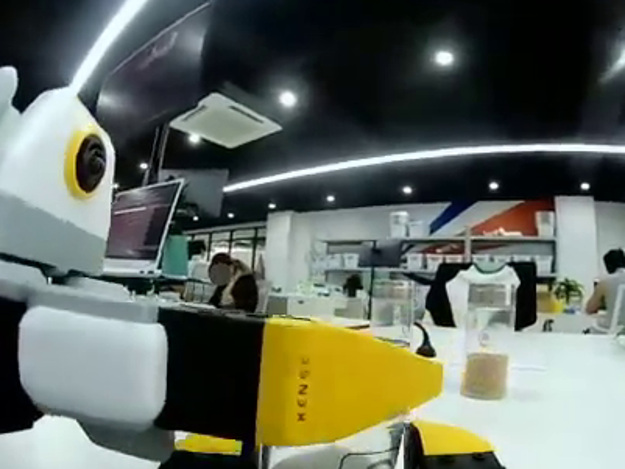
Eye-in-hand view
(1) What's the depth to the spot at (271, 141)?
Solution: 4329 mm.
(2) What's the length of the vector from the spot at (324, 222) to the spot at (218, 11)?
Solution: 4198 mm.
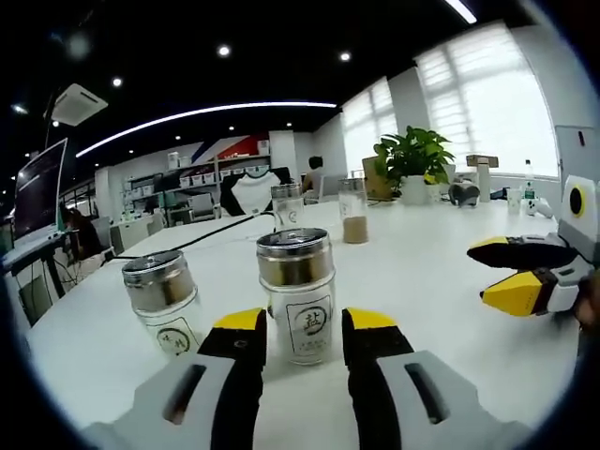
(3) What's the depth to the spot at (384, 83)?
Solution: 2493 mm.
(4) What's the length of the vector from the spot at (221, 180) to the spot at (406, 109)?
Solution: 4266 mm.
